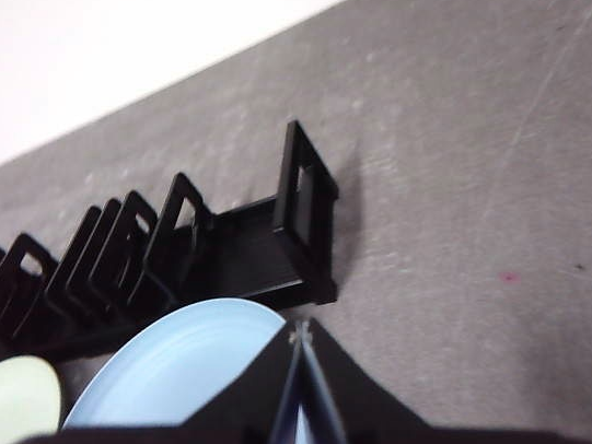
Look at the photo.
1. what's the gap in depth from point column 240, row 269 to point column 28, row 294
Measure in centimeters. Roughly is fine.
About 9 centimetres
2. what's the gap in depth from point column 417, row 374 to point column 370, row 0
Measure in centimeters. Roughly is fine.
About 37 centimetres
3. what's the gap in depth from point column 245, row 423 to point column 33, row 278
Measure in centimeters. Roughly is fine.
About 42 centimetres
4. What is the distance between the camera and point column 220, row 42? Measure in centimeters. Roughly is fine.
About 76 centimetres
5. Estimate the distance that separates point column 240, row 269 and point column 220, row 42. Measure in centimeters. Roughly is fine.
About 48 centimetres
